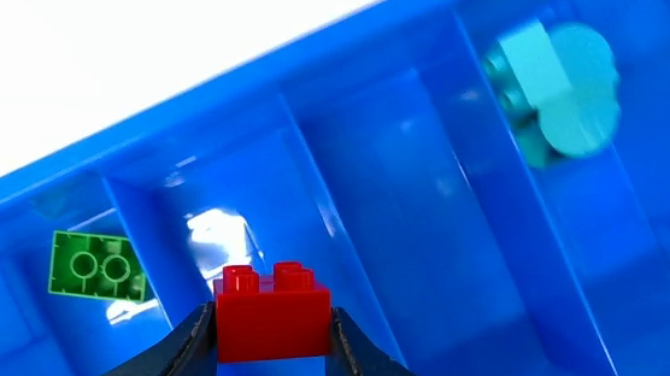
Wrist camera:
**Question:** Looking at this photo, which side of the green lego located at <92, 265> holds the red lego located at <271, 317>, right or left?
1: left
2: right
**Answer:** 2: right

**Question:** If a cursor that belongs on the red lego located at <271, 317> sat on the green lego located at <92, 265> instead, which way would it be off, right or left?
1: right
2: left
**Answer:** 2: left

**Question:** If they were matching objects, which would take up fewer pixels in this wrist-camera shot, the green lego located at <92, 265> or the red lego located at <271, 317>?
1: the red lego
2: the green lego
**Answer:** 2: the green lego

